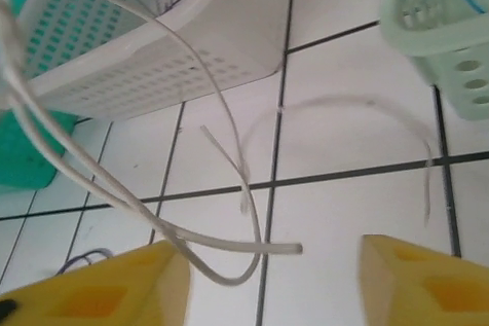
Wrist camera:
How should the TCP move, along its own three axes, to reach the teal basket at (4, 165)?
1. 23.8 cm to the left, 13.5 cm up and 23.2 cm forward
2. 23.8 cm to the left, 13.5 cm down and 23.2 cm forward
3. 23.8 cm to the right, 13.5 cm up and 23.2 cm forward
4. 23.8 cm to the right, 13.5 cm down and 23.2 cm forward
2. 23.8 cm to the left, 13.5 cm down and 23.2 cm forward
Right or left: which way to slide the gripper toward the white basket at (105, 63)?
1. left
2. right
1. left
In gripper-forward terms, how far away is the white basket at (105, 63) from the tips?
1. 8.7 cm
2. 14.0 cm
2. 14.0 cm
